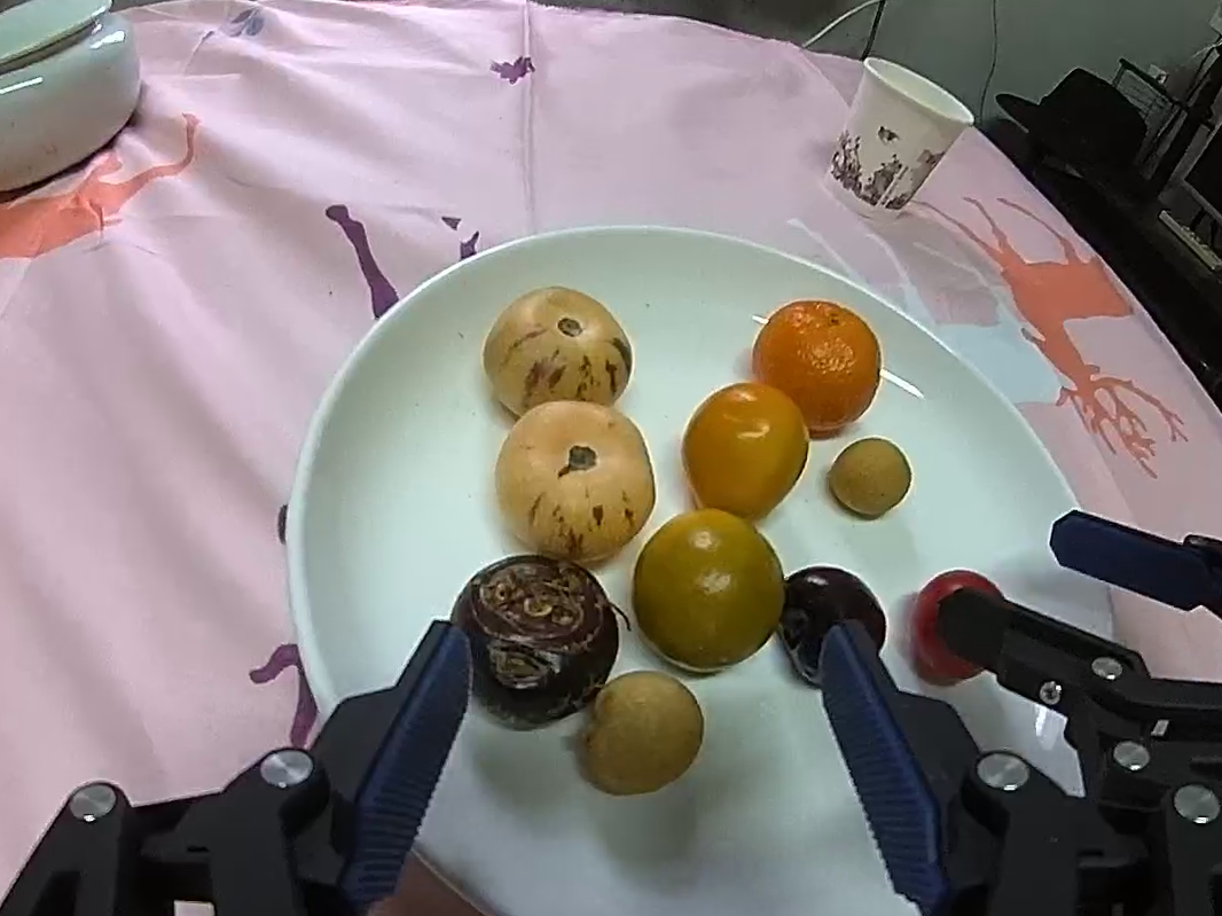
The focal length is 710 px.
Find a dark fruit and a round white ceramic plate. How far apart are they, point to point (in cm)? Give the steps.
Dark fruit: at (823, 594), depth ≈ 18.1 cm
Round white ceramic plate: at (741, 884), depth ≈ 14.7 cm
Offset in the image plane ≈ 7.2 cm
Depth offset = 18.1 - 14.7 = 3.4 cm
Total distance = √(offset in the image plane² + depth offset²) = √(7.2² + 3.4²) = 8.0 cm
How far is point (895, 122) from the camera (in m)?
0.342
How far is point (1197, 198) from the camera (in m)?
1.064
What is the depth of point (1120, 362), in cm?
34.8
